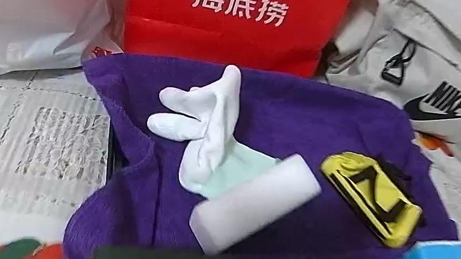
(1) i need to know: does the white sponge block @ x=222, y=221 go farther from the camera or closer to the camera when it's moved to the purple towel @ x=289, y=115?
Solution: Farther.
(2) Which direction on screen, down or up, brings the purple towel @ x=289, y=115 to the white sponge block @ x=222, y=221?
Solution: Down.
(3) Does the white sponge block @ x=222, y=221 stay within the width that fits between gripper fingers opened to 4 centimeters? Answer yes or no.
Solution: Yes.
